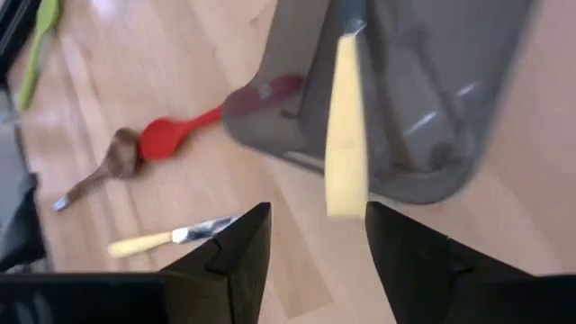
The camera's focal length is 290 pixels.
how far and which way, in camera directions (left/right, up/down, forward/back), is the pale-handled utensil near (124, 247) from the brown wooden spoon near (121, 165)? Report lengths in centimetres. 0.2 cm right, 9.7 cm down and 0.4 cm forward
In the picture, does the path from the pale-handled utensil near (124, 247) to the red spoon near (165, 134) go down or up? up
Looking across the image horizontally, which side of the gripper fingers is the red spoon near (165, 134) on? left
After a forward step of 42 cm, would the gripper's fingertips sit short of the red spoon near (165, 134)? nope
